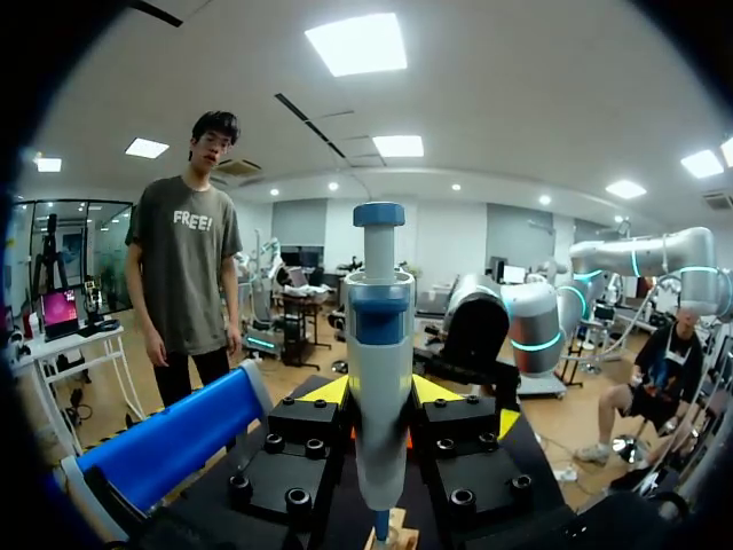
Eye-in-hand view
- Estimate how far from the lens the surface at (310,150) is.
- 2.94 m
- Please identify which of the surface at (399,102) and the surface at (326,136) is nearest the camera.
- The surface at (399,102)
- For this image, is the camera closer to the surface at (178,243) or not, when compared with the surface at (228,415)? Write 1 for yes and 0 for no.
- 0
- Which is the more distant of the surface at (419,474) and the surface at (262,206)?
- The surface at (262,206)
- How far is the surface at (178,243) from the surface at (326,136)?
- 2.63 m
